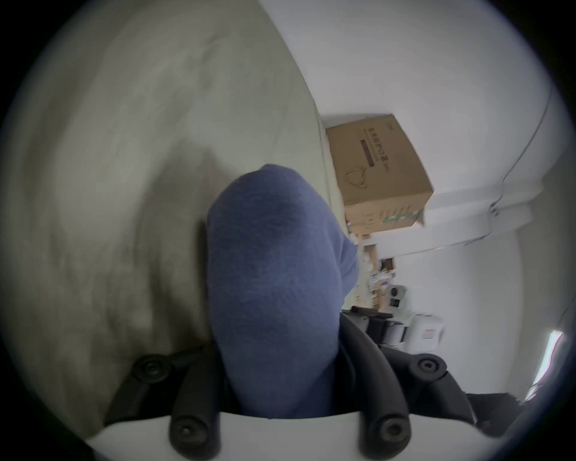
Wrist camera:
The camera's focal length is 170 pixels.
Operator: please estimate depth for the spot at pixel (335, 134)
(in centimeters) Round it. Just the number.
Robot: 95
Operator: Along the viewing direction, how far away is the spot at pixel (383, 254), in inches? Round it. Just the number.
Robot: 111
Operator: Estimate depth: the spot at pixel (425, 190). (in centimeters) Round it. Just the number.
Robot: 64
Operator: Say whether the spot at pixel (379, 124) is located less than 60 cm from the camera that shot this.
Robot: no
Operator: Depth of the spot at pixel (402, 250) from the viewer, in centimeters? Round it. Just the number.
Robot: 269
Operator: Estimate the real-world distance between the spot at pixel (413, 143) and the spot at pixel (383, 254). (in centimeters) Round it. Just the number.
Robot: 225
